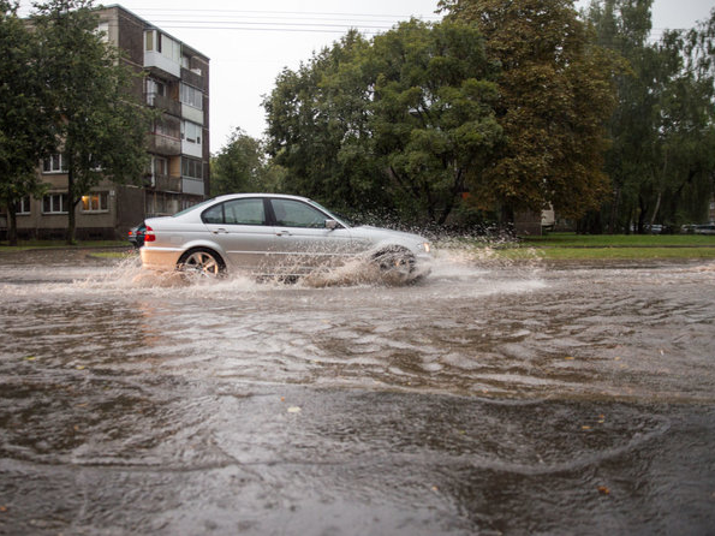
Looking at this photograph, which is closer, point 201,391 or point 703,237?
point 201,391

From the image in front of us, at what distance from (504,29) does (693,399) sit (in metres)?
32.2

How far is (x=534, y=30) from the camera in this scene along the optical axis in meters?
32.5

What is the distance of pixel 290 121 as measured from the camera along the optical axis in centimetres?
3716

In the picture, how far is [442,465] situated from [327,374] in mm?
1740

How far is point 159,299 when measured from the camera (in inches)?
345

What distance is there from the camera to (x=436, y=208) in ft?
131

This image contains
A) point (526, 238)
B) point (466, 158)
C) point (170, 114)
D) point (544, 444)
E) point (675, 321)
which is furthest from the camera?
point (170, 114)

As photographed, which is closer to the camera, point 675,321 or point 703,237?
point 675,321

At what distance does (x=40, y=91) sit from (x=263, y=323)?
106ft

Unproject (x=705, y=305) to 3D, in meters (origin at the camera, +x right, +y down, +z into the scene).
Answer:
(4.72, 0.51, 8.42)

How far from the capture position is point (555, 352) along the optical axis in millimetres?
5364

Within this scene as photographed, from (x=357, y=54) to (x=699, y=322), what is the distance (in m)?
30.9

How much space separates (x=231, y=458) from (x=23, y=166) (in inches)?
1364

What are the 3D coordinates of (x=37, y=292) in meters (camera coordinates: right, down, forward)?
(-5.29, 0.41, 10.03)

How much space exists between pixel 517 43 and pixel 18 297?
29.4 metres

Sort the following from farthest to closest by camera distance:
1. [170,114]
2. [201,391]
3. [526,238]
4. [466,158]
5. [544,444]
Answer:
[170,114] > [526,238] > [466,158] > [201,391] > [544,444]

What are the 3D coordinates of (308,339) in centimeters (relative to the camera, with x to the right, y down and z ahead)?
(-47, 68, 579)

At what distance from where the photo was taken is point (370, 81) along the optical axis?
34.2 meters

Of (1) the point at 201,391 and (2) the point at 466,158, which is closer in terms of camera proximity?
(1) the point at 201,391

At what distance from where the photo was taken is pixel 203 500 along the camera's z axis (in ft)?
8.19

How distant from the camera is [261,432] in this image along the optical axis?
10.7 ft

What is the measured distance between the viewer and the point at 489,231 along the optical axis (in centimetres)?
4186
